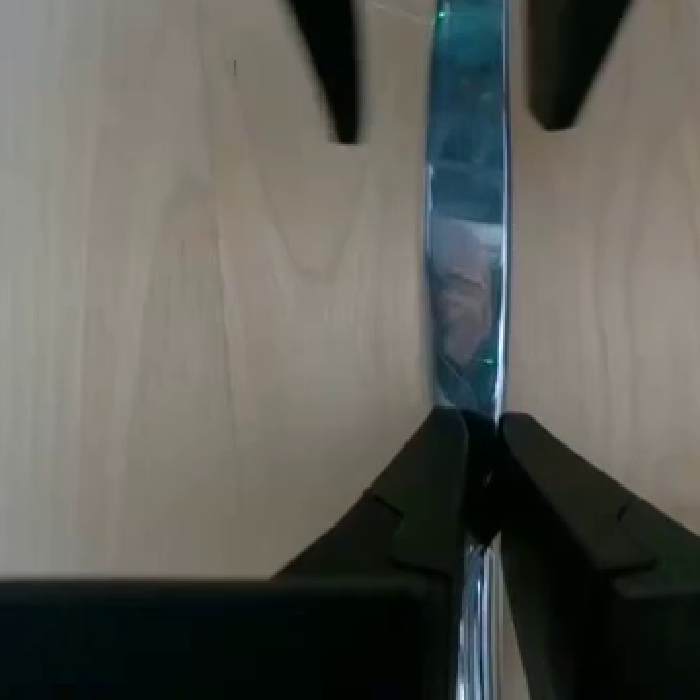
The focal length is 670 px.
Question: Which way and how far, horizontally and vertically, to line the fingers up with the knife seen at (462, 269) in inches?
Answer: 0.1 in left, 1.0 in up

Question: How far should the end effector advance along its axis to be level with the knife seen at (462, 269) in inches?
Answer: around 0.4 in

